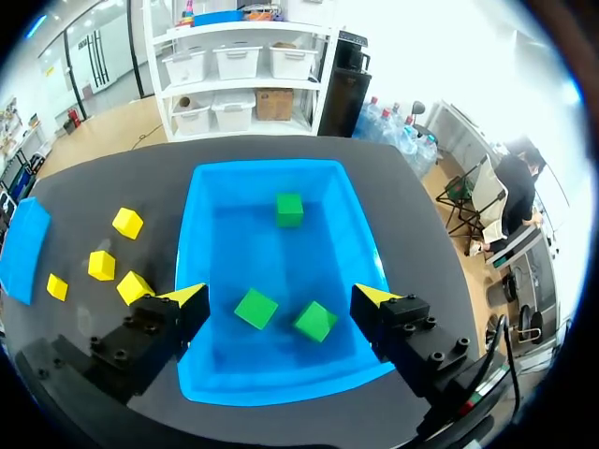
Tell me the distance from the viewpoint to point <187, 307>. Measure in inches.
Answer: Point <187, 307> sits about 3.0 inches away.
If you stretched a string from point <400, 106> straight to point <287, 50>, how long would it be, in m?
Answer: About 1.284 meters.
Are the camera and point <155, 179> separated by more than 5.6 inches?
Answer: yes
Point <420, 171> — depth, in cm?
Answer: It's 124.6 centimeters away.
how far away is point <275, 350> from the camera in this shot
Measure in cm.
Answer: Roughly 16.8 centimeters.
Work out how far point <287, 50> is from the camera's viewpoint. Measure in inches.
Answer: The camera is 33.3 inches from point <287, 50>.
